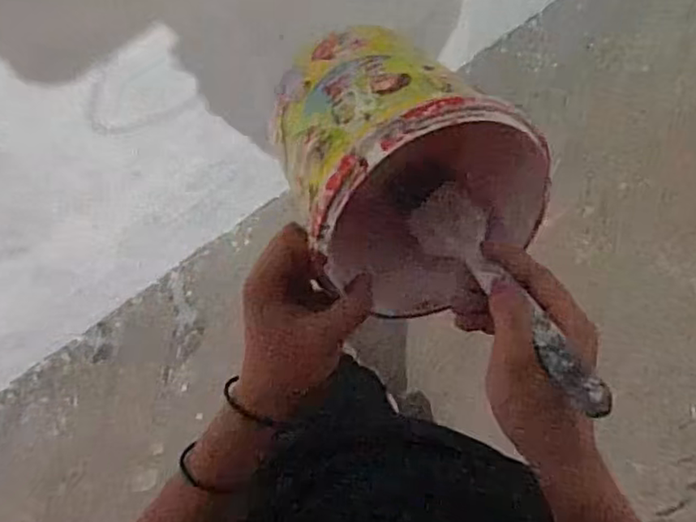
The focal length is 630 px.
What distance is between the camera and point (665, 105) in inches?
64.00

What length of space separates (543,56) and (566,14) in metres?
0.111

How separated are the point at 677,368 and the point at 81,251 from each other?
4.589 feet

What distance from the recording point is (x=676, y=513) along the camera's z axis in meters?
1.542

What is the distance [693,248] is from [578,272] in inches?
12.50

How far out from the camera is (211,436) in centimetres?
44.3

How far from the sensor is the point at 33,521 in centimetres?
169.9

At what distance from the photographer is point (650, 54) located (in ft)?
5.347

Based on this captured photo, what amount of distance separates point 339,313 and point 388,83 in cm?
15.2

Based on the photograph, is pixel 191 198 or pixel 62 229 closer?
pixel 62 229

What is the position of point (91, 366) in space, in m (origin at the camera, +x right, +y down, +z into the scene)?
(-0.665, 0.274, 1.638)

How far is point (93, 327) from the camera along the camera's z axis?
5.294 ft

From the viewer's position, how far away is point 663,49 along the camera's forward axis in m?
1.623

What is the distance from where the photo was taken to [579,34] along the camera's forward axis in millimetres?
1615

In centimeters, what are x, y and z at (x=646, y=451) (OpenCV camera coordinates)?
(74.5, 47.7, 158.1)

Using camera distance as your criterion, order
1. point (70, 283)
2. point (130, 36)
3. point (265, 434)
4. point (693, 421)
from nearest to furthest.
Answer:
point (265, 434), point (130, 36), point (70, 283), point (693, 421)

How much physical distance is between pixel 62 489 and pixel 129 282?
0.611m

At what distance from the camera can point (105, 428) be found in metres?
1.670

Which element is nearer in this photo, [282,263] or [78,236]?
[282,263]

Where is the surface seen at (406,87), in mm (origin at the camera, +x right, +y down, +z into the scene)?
(37, -109, 397)

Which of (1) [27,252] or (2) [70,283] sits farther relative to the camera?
(2) [70,283]

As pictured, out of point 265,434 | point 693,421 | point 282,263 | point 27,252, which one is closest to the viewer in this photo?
point 282,263

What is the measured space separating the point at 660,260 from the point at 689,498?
583mm
